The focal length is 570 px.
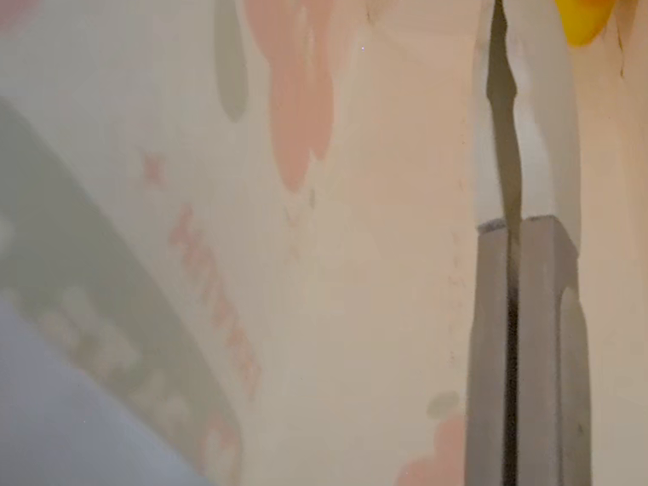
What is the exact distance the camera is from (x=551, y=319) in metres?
0.09

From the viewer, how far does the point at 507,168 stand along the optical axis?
103 mm

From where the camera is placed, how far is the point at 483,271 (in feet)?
0.32

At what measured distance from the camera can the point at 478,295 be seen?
0.10m
